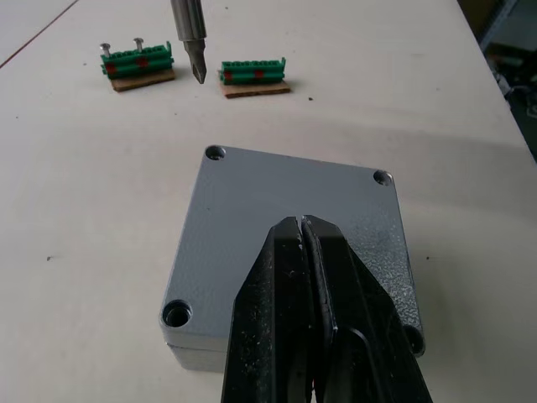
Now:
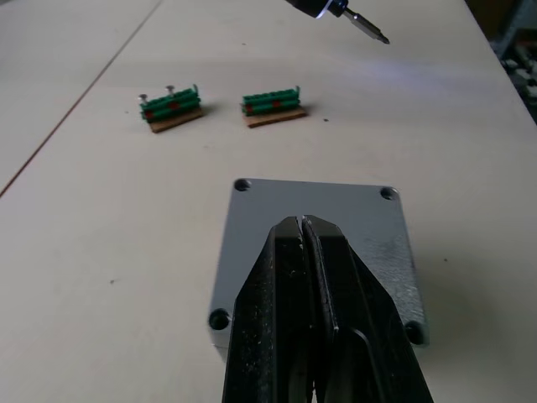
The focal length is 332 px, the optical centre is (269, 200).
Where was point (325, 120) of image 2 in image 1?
[310, 99]
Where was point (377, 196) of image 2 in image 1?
[370, 179]
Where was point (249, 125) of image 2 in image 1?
[226, 95]
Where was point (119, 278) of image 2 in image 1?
[59, 255]
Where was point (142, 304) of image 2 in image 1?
[85, 287]
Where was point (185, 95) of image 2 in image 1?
[155, 52]
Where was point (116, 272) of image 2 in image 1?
[56, 247]
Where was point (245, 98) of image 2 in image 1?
[224, 64]
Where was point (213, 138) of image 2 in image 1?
[185, 104]
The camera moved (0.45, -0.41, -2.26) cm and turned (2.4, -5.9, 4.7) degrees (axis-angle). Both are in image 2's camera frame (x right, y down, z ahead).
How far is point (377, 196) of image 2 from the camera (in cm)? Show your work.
Match in image 1: (370, 179)
Lens distortion: small
Corrected for the turn = (370, 179) rotated by (-2.4, 5.9, -4.7) degrees = (407, 182)
Shift in x = 407 - 377 = 30 px
Pixels from centre = 407 - 269 = 138 px
Depth = (focal length * move right - pixels from centre * move ahead) / shift = (332 * 0.45 - 138 * (-2.26)) / 30 = (149.4 - (-311.88)) / 30 = 461.28 / 30 = 15.4 cm
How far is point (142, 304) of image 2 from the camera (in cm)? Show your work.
Match in image 1: (85, 287)
Lens distortion: small
Corrected for the turn = (85, 287) rotated by (-2.4, 5.9, -4.7) degrees = (133, 310)
Shift in x = 133 - 142 = -9 px, too small to triangulate
Depth ~ 17.6 cm
